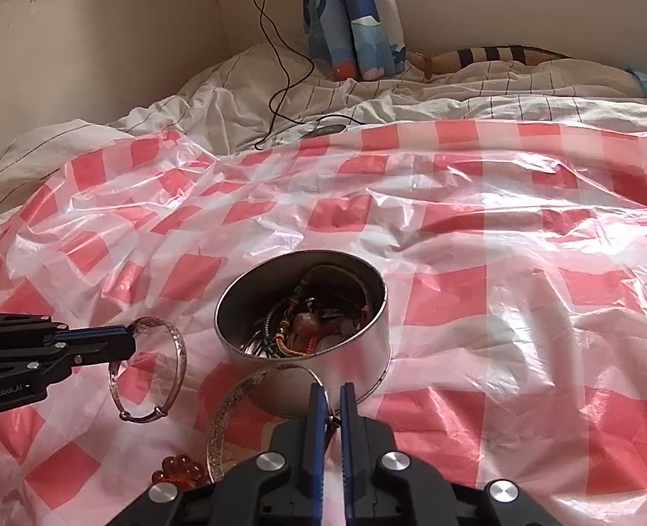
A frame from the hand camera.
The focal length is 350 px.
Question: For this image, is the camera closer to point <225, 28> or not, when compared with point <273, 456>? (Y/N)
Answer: N

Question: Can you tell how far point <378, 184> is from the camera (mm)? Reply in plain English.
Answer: The estimated depth of point <378, 184> from the camera is 372 millimeters.

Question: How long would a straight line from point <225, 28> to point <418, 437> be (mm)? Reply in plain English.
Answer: The actual distance between point <225, 28> and point <418, 437> is close to 1326 millimeters.

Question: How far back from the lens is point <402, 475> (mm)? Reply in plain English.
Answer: In this image, the depth of point <402, 475> is roughly 66 millimeters.

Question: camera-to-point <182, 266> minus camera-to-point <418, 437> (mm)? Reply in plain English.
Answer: The front-to-back separation from point <418, 437> back to point <182, 266> is 169 millimeters.

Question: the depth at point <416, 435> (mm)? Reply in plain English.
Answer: Seen from the camera, point <416, 435> lies at a depth of 147 millimeters.

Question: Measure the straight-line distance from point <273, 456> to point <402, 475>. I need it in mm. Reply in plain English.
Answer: As the crow flies, point <273, 456> to point <402, 475> is 32 millimeters.

